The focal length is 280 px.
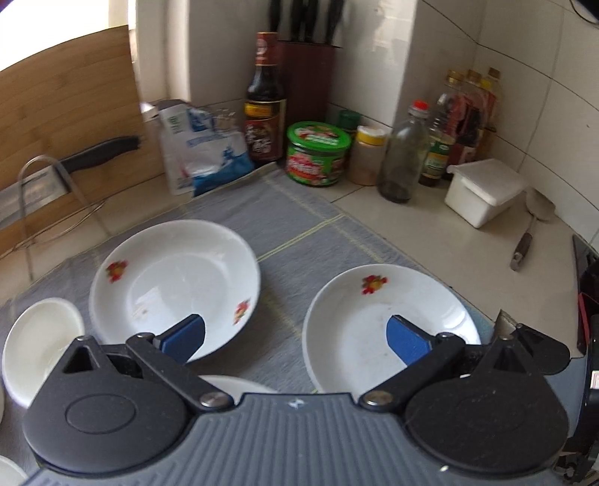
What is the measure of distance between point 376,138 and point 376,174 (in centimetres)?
6.6

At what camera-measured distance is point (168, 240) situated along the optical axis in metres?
0.322

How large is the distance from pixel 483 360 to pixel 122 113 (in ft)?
1.432

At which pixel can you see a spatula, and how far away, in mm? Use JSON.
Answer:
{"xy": [531, 228], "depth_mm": 505}

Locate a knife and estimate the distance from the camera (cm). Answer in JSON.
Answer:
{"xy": [101, 153], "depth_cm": 28.1}

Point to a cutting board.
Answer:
(67,108)

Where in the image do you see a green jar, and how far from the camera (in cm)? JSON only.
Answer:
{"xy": [318, 153], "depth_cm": 42.7}

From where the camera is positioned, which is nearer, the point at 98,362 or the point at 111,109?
the point at 98,362

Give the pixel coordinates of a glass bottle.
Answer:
[404,157]

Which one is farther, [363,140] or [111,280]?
[363,140]

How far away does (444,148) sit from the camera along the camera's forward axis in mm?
478

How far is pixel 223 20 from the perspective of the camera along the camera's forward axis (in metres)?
0.342

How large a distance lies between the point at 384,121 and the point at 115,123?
43.8 centimetres

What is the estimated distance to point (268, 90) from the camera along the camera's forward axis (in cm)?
39.3

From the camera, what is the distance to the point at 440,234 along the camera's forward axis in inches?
17.20

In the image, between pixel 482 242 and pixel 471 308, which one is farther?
pixel 482 242

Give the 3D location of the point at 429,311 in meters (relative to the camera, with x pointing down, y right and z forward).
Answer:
(0.075, 0.150, 0.289)

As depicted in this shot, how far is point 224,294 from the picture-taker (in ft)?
0.968

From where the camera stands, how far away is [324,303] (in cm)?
27.2

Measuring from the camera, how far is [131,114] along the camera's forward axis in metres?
0.303

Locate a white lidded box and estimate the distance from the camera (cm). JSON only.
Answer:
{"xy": [483, 190], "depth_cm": 41.4}

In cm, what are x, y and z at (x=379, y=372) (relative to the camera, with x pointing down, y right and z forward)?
(12.4, 8.0, 24.8)

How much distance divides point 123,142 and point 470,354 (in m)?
0.415
